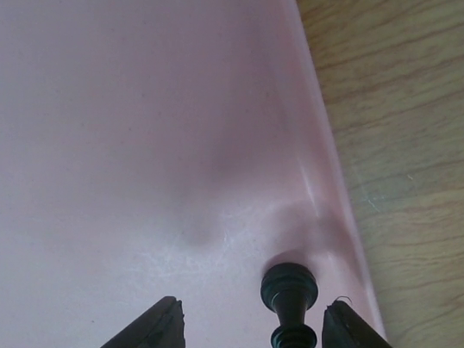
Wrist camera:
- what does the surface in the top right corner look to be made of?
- Light wood, or a wood-grain laminate
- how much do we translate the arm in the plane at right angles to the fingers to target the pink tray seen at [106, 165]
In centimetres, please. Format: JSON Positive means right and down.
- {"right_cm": -4.4, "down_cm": -3.8}
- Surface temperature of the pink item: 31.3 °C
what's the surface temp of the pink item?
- 31.3 °C
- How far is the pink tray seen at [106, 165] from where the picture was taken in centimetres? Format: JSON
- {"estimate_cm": 9.9}
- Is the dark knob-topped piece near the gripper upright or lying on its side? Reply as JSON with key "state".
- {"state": "upright"}
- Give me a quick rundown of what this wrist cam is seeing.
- The camera looks down on a pale pink, flat surface with a raised edge, resting on a light wood-grain surface. A glossy black piece with a round base and a ball top, like a chess pawn, stands near the bottom between two dark gripper fingertips. Soft shadows fall across the pink area.
